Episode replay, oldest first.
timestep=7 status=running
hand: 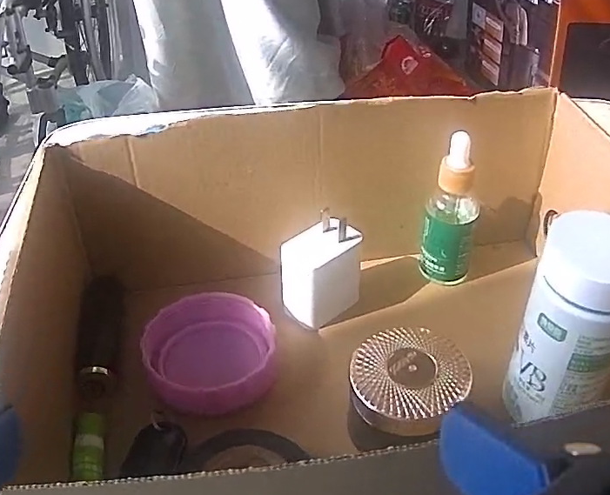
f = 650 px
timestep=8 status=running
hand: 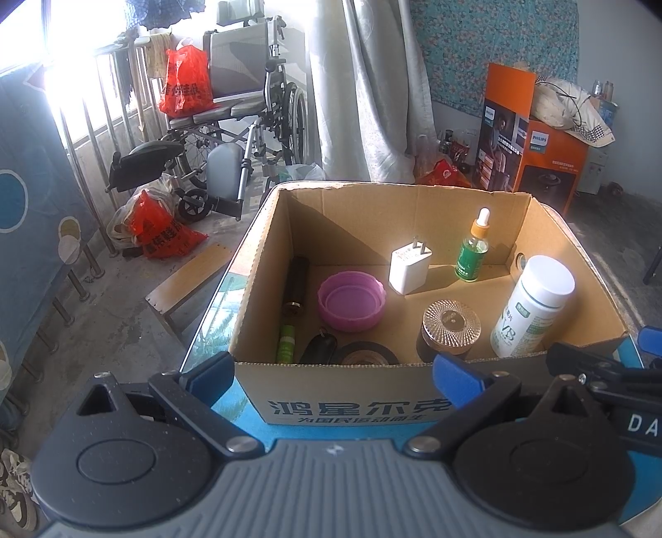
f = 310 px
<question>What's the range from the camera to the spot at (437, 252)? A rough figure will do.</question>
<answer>approx. 40 centimeters</answer>
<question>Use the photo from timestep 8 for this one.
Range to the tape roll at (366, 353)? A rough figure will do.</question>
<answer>approx. 31 centimeters</answer>
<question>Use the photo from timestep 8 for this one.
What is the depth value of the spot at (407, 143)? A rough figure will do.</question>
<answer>approx. 144 centimeters</answer>
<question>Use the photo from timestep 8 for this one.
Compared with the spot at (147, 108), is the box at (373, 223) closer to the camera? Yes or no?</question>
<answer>yes</answer>
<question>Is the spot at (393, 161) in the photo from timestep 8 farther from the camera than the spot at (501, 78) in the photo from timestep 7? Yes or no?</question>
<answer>no</answer>
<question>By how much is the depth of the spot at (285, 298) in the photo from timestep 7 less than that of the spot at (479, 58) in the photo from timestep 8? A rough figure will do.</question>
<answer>100 centimeters</answer>
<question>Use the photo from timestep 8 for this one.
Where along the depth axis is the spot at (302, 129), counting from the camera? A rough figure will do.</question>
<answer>approx. 148 centimeters</answer>
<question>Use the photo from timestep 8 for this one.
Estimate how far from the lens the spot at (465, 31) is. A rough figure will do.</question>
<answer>approx. 129 centimeters</answer>
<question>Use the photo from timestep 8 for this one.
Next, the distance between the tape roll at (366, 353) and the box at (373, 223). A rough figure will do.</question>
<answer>approx. 16 centimeters</answer>
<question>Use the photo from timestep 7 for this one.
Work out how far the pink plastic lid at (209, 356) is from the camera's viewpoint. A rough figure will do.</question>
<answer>approx. 37 centimeters</answer>
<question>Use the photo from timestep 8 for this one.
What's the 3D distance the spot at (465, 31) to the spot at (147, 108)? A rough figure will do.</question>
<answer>approx. 197 centimeters</answer>
